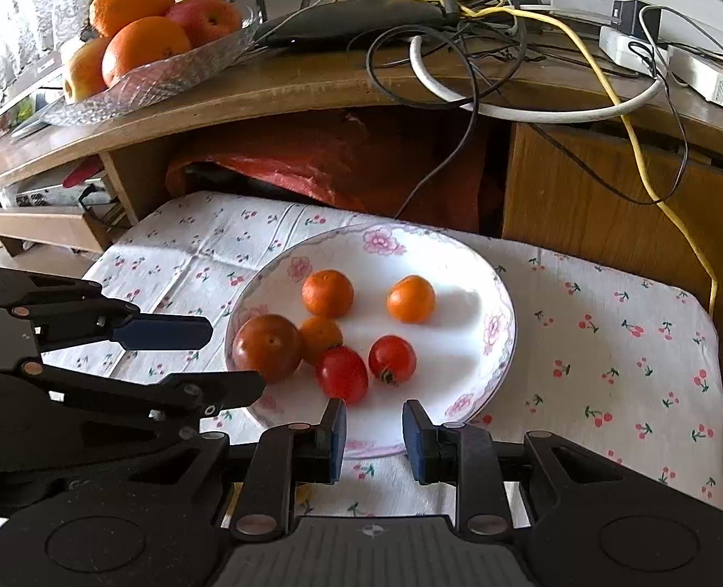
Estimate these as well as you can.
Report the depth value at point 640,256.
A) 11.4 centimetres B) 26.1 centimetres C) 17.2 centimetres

B

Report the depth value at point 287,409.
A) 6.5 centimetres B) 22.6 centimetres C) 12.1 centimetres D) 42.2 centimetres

B

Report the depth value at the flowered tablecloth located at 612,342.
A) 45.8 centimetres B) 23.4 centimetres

B

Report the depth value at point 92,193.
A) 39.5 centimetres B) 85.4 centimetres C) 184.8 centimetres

A

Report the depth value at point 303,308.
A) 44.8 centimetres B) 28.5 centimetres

B

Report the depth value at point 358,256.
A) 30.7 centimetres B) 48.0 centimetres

A

